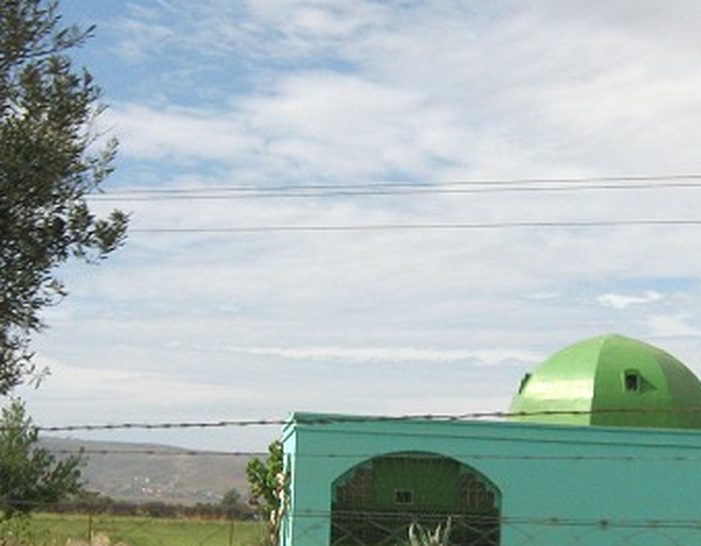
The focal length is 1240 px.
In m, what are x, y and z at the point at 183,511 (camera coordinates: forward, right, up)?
(7.81, -1.05, -1.50)

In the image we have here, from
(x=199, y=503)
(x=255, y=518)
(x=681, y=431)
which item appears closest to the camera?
(x=199, y=503)

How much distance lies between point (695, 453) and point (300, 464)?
8.93 metres

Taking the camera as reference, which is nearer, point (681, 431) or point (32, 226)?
point (32, 226)

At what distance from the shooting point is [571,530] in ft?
88.3

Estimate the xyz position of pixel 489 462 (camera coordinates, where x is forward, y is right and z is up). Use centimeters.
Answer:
(2791, 314, -429)

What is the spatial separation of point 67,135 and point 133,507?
2.79 meters

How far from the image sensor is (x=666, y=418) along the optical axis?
31.2m

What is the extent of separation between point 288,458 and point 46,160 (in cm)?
1939

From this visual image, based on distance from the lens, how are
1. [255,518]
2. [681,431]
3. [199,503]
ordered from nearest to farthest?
1. [199,503]
2. [255,518]
3. [681,431]

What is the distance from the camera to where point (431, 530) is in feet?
82.6

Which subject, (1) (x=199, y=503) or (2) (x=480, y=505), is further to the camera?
(2) (x=480, y=505)

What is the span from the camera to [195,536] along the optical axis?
36.0m

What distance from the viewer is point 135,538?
34.7 meters

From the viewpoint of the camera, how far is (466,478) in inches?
1147

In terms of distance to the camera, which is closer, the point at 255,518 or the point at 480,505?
the point at 255,518

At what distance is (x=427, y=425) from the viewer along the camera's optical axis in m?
27.1

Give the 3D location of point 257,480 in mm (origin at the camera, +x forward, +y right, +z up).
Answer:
(29336, -2203, -4911)

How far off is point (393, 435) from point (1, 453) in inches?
358

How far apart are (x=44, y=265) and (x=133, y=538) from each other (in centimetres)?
2735

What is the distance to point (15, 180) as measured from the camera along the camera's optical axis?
844 cm

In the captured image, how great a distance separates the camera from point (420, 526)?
25386 millimetres

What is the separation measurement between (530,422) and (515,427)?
52.0 inches
